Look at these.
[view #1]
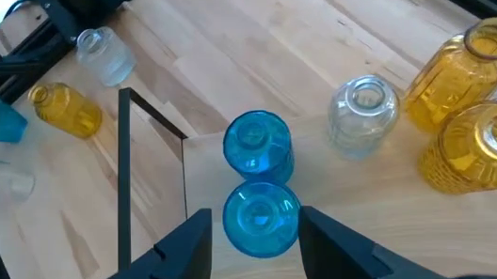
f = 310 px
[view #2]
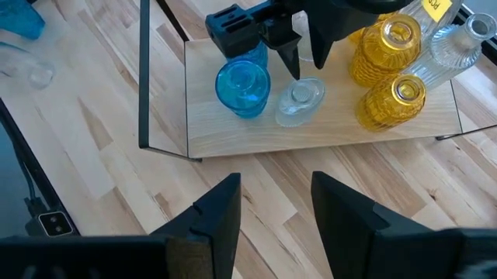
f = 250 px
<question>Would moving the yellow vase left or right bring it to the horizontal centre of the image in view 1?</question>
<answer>Right.</answer>
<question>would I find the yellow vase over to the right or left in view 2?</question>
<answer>Right.</answer>
